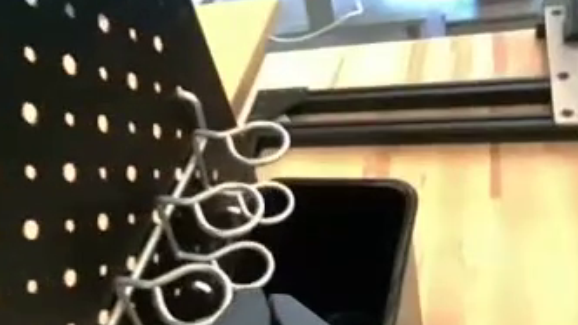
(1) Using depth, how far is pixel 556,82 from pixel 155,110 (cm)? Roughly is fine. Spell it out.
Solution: forty-six centimetres
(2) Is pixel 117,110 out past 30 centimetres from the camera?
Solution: no
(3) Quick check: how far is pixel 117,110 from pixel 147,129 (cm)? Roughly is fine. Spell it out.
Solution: two centimetres
